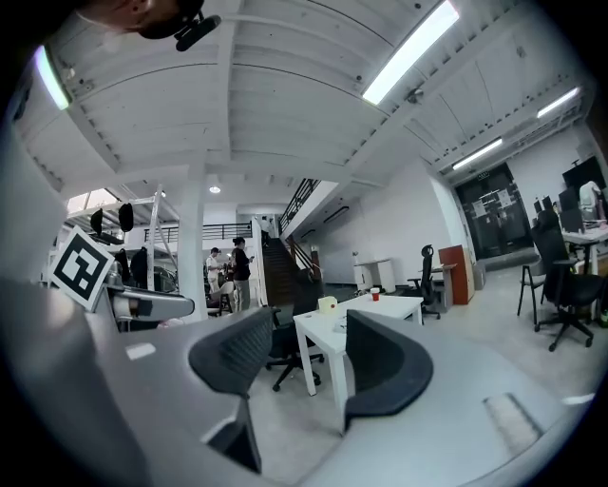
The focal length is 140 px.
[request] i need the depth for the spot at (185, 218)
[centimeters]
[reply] Roughly 134.0 cm from the viewpoint.
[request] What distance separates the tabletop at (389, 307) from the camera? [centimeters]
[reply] Around 84.3 cm.
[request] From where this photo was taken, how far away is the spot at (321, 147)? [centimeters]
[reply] Close to 201.6 cm.
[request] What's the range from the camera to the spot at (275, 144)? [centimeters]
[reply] Approximately 180.7 cm.
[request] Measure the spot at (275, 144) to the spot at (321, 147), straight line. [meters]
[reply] About 0.724 m, straight-line.
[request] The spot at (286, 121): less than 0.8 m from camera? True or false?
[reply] false
